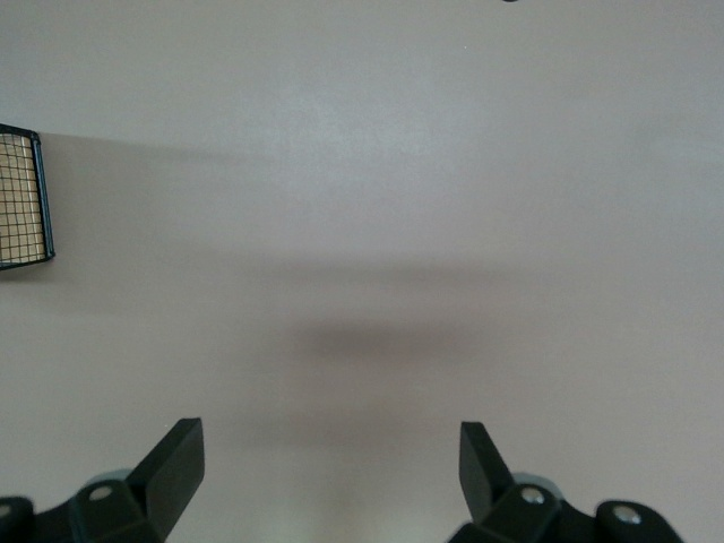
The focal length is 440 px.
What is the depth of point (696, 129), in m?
0.529
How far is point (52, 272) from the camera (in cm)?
56.1
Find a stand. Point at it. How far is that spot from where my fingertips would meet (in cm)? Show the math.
Where the fingertips would meet: pixel (336, 432), depth ~ 16.4 cm
Stand: pixel (20, 198), depth ~ 52.1 cm
Ahead = object depth - fingertip depth = 52.1 - 16.4 = 35.7 cm
Right of the fingertips ~ -40.2 cm
Down from the fingertips ~ -15.0 cm
Total distance = sqrt(ahead**2 + right**2 + down**2) = sqrt(35.7**2 + (-40.2)**2 + (-15.0)**2) = 55.8 cm
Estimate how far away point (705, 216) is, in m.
0.548
